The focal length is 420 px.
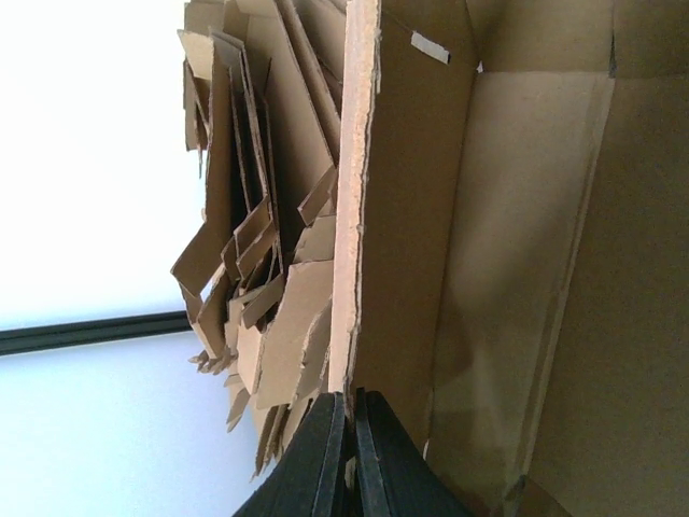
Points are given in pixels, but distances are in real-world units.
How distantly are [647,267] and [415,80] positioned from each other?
102 mm

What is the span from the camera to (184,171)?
58.5cm

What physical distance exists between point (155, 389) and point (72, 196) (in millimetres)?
330

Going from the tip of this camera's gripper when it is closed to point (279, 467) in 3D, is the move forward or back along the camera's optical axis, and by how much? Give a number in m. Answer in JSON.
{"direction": "back", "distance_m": 0.035}

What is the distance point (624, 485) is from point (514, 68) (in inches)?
6.57

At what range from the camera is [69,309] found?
68.1 cm

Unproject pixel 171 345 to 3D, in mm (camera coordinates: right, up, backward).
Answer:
(-318, -149, -754)

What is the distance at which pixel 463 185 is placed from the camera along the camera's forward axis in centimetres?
19.5

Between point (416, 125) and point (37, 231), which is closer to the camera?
point (416, 125)

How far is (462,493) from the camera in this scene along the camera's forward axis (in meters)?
0.213

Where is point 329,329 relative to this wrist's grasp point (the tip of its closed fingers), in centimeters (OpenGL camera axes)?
(-1.2, -0.5, -15.7)

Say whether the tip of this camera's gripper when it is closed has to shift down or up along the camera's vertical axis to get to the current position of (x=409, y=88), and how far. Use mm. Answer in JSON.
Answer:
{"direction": "up", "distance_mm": 87}

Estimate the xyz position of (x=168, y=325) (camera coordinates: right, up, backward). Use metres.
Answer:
(-0.329, -0.116, -0.767)

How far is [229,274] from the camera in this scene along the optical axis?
30.6 cm

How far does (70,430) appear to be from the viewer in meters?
0.610

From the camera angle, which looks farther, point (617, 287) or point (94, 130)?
point (94, 130)

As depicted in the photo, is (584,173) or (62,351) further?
(62,351)

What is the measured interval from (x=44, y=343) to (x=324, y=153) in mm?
638

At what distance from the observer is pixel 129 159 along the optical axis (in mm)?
544

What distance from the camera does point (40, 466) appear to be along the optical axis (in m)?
0.568

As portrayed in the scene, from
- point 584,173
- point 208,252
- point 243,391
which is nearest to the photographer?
point 584,173

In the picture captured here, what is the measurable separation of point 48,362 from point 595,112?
802 mm

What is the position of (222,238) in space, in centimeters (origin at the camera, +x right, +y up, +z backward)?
(-8.7, 1.6, -29.0)

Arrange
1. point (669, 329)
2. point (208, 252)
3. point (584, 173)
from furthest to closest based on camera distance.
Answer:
1. point (208, 252)
2. point (584, 173)
3. point (669, 329)

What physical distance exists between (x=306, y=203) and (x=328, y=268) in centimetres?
5.1

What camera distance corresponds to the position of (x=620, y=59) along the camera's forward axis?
142mm

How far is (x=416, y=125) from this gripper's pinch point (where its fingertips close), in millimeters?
93
